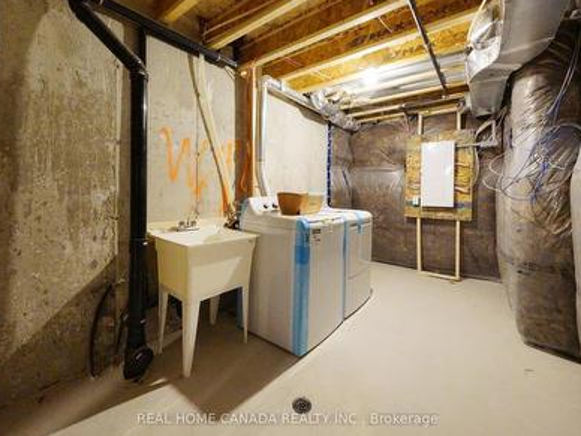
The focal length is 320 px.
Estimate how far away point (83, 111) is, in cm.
179.7
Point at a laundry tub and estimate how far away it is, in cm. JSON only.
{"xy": [199, 273], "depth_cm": 177.1}
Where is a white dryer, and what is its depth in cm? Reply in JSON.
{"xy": [294, 274], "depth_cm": 196.0}
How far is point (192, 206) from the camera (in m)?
2.38
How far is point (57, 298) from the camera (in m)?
1.73
